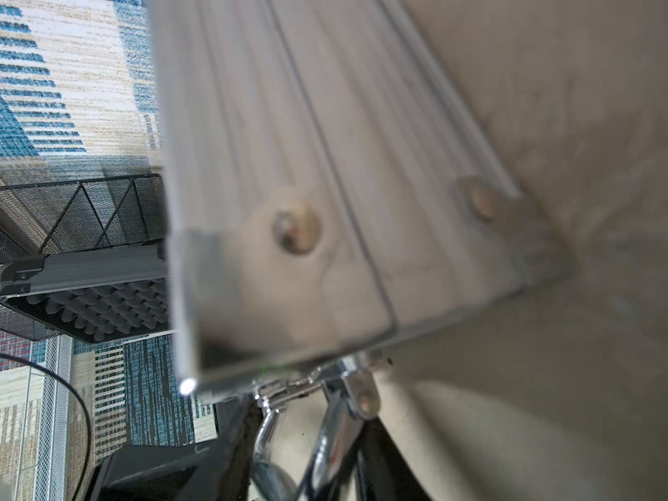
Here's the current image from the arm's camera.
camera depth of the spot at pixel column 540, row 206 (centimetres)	6
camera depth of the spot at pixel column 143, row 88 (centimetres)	35
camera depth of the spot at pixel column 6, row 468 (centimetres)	51
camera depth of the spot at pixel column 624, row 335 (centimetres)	5
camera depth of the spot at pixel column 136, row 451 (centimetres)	16
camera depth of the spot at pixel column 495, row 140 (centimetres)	6
